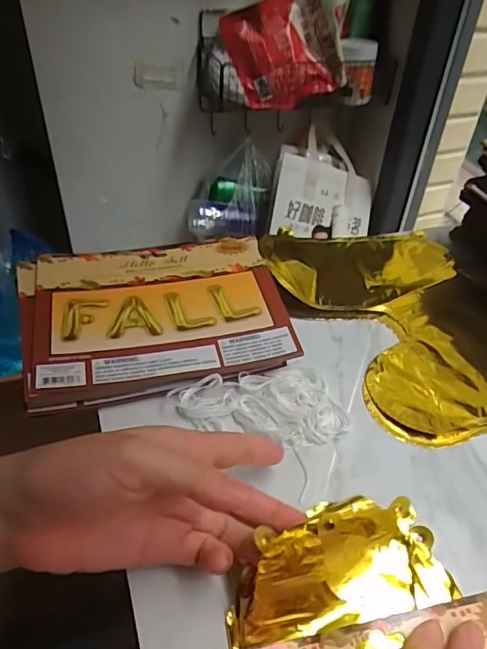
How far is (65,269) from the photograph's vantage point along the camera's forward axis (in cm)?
46.3

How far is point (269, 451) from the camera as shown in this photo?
32.0 centimetres

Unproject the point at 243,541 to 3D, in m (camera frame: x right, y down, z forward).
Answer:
(0.000, 0.124, 0.290)

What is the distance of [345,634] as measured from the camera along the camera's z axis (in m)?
0.269

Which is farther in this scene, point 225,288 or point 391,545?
point 225,288

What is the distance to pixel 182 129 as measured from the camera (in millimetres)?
993

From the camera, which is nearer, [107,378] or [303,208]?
[107,378]

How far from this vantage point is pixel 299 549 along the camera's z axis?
271 millimetres

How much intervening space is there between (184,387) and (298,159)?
66.7 cm

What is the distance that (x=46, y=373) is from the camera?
36.8 centimetres

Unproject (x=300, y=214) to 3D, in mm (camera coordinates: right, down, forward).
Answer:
(104, -198, 934)

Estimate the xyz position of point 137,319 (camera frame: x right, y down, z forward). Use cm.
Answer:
(-8.5, -0.3, 41.9)

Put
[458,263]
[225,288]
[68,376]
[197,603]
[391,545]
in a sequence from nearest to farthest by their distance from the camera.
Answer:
[197,603] < [391,545] < [68,376] < [225,288] < [458,263]

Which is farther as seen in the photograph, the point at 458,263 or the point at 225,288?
the point at 458,263

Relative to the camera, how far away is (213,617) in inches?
10.72

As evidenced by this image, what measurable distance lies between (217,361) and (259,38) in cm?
64.6

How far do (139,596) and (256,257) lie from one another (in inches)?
11.80

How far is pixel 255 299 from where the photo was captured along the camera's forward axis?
43.8 centimetres

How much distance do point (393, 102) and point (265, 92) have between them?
0.230 m

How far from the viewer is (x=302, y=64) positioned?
832 mm

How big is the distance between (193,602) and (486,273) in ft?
1.353

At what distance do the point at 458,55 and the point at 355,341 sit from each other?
25.47 inches

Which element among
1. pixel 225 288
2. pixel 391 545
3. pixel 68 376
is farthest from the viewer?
pixel 225 288
